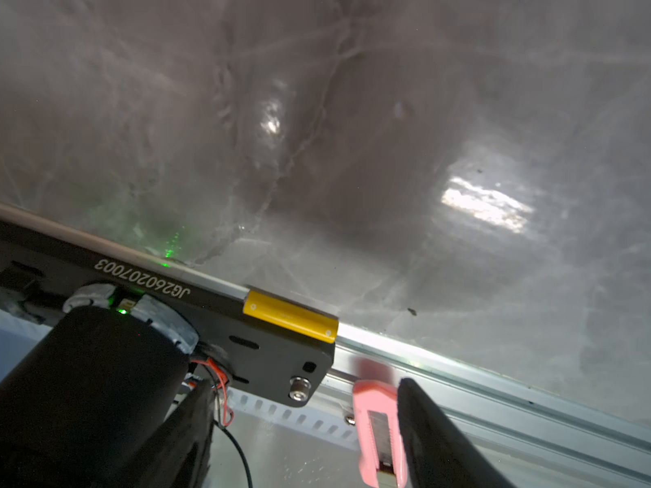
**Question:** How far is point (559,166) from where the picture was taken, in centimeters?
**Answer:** 8 centimeters.

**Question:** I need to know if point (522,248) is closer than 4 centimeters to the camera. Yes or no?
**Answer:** No.

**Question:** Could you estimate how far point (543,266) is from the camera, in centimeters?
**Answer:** 9 centimeters.

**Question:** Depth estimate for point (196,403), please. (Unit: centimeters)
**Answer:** 8 centimeters.

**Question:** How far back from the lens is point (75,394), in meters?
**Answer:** 0.09 meters.

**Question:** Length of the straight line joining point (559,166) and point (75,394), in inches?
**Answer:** 7 inches.

